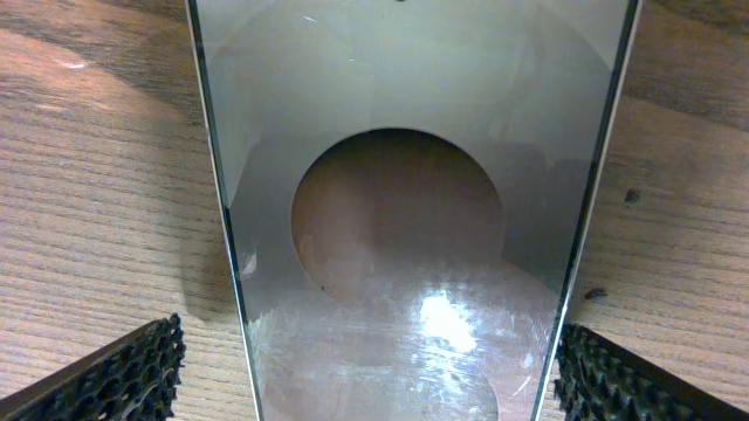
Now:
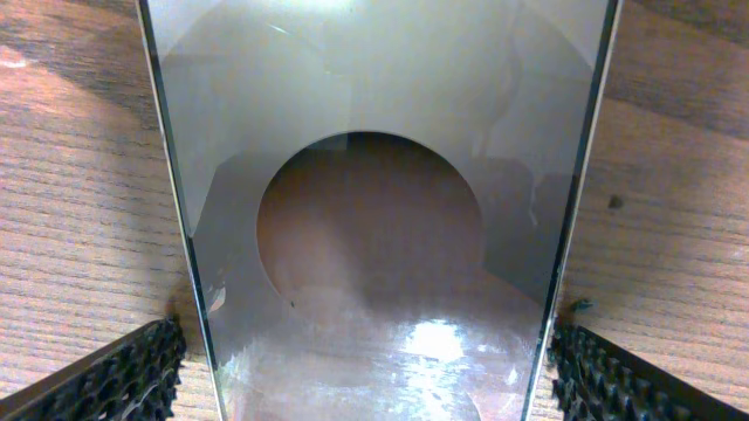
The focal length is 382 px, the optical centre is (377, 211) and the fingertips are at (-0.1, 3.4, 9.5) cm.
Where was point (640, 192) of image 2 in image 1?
[656, 186]
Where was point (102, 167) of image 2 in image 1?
[149, 159]
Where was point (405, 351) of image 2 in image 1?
[426, 334]
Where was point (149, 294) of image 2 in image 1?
[188, 276]
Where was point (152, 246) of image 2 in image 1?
[193, 232]
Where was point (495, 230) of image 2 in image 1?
[514, 221]
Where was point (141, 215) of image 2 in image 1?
[183, 204]
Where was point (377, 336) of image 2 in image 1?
[401, 318]
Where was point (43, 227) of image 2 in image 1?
[96, 214]
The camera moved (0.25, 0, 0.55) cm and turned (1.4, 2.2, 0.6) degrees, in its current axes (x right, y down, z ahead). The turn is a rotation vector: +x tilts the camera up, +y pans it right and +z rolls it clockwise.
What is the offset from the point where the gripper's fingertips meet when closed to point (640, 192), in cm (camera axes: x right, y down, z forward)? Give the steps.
In image 1: (656, 186)
Lens distortion: small
With the camera's turn undone = (656, 186) rotated by (-1.4, -2.2, -0.6) degrees = (634, 193)
Parallax in x = 634 - 640 = -6 px, too small to triangulate
Depth ≈ 8.0 cm
Right of the camera = (x - centre x) × depth / focal length = (640 - 377) × 8.0 / 382 = 5.5 cm
Down from the camera = (y - centre y) × depth / focal length = (192 - 211) × 8.0 / 382 = -0.4 cm
Offset = (right, down, depth) - fingertips = (5.5, -0.4, 8.0) - (-0.1, 3.4, 9.5) = (5.6, -3.8, -1.5) cm
Between the fingers? no
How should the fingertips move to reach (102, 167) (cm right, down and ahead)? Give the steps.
In image 1: (149, 159)
Lens distortion: small
With the camera's turn undone = (149, 159) rotated by (-1.4, -2.2, -0.6) degrees = (129, 170)
Parallax in x = 129 - 102 = 27 px
Pixels from centre = 129 - 377 = -248 px
Depth = (focal length × move right - pixels from centre × move ahead) / parallax = (382 × 0.25 - (-248) × 0.55) / 27 = (95.5 - (-136.4)) / 27 = 231.9 / 27 = 8.6 cm
Right of the camera = (x - centre x) × depth / focal length = (102 - 377) × 8.6 / 382 = -6.2 cm
Down from the camera = (y - centre y) × depth / focal length = (167 - 211) × 8.6 / 382 = -1.0 cm
Offset = (right, down, depth) - fingertips = (-6.2, -1.0, 8.6) - (-0.1, 3.4, 9.5) = (-6.1, -4.4, -0.9) cm
Between the fingers? no
